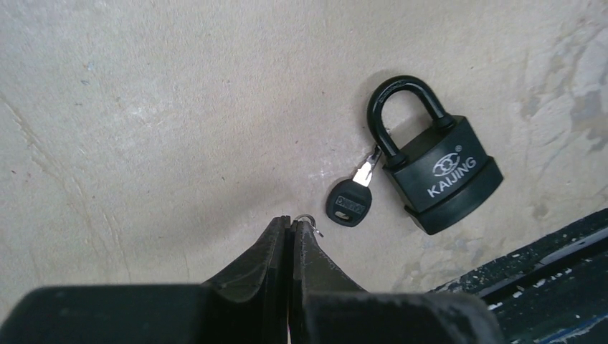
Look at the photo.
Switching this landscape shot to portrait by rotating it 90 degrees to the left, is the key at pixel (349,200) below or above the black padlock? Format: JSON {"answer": "below"}
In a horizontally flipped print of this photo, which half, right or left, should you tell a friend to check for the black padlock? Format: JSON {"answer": "left"}
